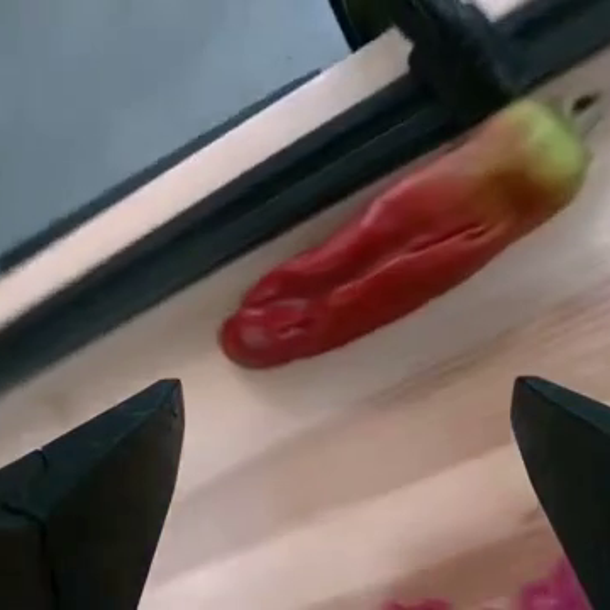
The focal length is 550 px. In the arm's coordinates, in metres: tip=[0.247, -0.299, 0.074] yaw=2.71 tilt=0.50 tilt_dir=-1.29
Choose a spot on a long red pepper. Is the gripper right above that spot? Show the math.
Long red pepper: at (404, 255)
Spot straight below the gripper: (415, 363)
Gap right in the image ≈ 0.000 m
Gap up in the image ≈ 0.034 m
Image right, in the arm's axes = (cos(yaw), sin(yaw)) = (cos(2.71), sin(2.71)) = (-0.908, 0.418)
Image up, in the arm's axes = (-sin(yaw), cos(yaw)) = (-0.418, -0.908)
Move = gap right * image right + gap up * image up = 0.000 * (-0.908, 0.418) + 0.034 * (-0.418, -0.908) = (-0.014, -0.031) m
Goal = tip + move = (0.247, -0.299) + (-0.014, -0.031) = (0.233, -0.330) m
Distance to move = sqrt((-0.014)^2 + (-0.031)^2) = 0.034 m
Lined up (within 0.02 m)? 0.034 >= 0.02, so no
